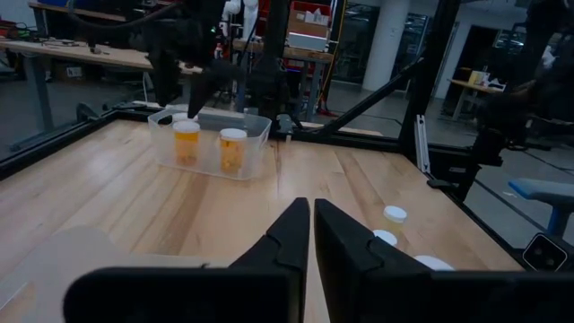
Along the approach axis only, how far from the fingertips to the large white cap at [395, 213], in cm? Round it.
Around 22 cm to go.
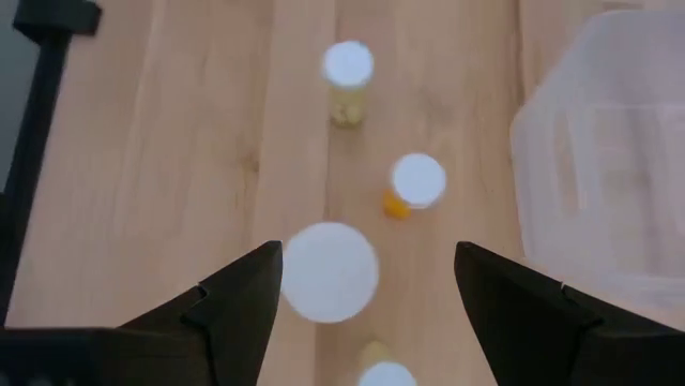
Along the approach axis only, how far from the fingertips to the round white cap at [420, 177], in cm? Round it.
Around 6 cm to go.
